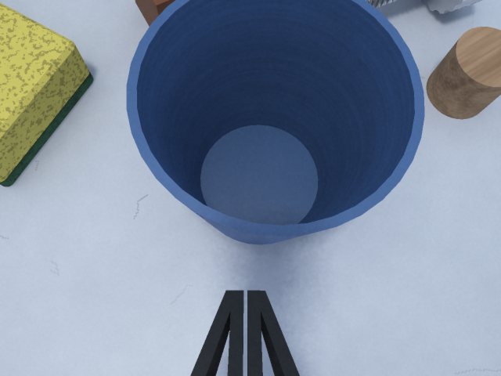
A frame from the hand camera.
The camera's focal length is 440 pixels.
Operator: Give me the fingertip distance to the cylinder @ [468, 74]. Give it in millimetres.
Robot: About 151 mm from the cylinder @ [468, 74].
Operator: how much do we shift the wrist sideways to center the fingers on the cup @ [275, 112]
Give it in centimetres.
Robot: Roughly 1.4 cm to the right for the cup @ [275, 112].
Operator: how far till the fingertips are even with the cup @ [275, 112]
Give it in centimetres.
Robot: Close to 10.9 cm.
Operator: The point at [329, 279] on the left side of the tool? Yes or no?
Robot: no
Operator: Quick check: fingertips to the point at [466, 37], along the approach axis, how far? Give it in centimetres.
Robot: 12.6 cm.
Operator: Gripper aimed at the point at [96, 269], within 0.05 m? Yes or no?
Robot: no
